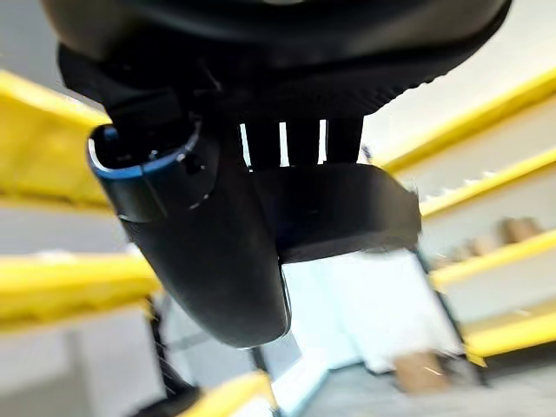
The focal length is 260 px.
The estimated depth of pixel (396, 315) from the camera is 1.7 m.
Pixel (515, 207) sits 1.4 m from the camera.
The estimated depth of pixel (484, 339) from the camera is 1.2 m.
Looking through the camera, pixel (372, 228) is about 0.1 m away.
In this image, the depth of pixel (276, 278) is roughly 0.1 m.
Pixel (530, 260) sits 1.5 m from the camera.
